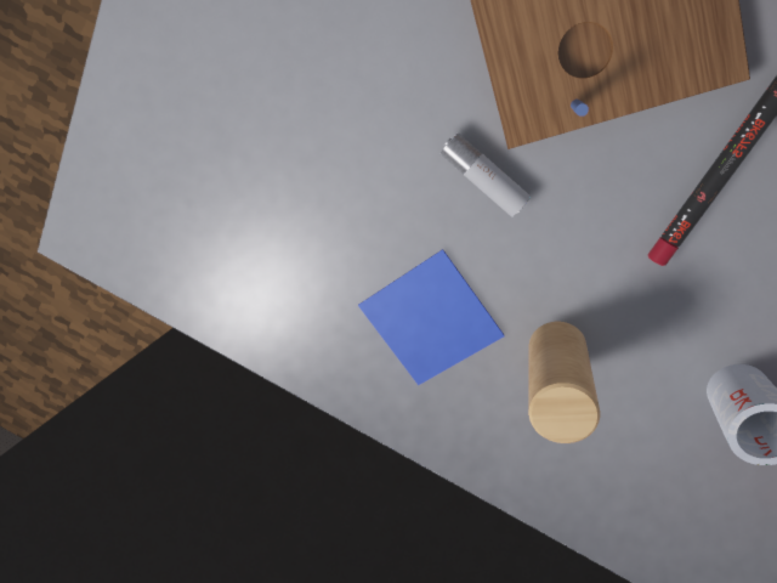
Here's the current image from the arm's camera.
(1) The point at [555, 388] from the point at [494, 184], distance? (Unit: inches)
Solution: 4.2
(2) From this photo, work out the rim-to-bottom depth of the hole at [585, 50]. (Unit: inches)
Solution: 0.3
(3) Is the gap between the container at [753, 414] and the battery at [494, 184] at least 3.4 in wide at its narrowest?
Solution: yes
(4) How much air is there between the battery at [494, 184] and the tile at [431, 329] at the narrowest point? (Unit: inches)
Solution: 1.6
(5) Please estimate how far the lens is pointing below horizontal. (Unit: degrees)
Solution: 67
